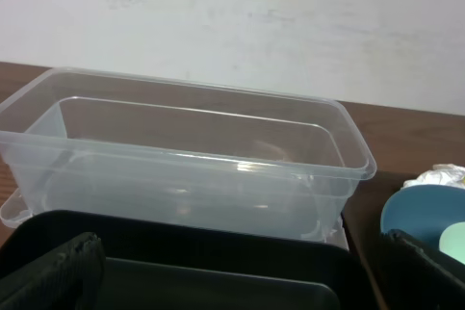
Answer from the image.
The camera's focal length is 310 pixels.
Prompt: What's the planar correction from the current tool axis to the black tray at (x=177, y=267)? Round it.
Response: 5 centimeters left, 15 centimeters down

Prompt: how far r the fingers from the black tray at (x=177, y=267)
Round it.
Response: 20 centimeters

